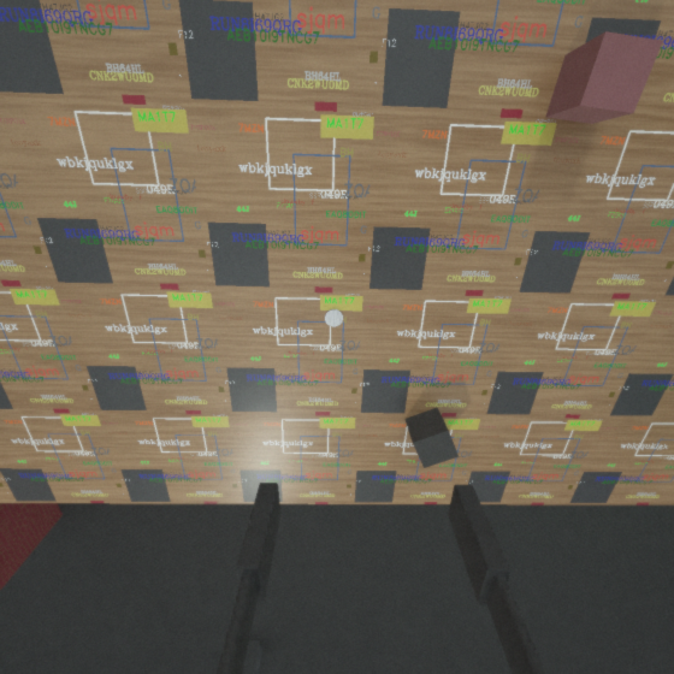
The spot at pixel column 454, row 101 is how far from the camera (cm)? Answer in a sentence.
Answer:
The range from the camera to the spot at pixel column 454, row 101 is 28.1 centimeters.
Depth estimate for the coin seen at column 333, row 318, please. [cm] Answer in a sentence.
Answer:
The estimated depth of the coin seen at column 333, row 318 from the camera is 36.0 centimeters.
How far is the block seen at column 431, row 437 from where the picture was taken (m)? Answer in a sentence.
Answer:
The distance from the camera to the block seen at column 431, row 437 is 0.378 meters.
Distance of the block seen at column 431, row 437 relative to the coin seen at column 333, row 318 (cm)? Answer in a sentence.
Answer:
distance from the coin seen at column 333, row 318 to the block seen at column 431, row 437 is roughly 17.9 centimeters
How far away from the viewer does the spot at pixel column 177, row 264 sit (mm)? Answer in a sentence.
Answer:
The spot at pixel column 177, row 264 appears at a camera distance of 334 millimeters.
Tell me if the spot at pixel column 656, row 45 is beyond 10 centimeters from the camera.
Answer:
yes
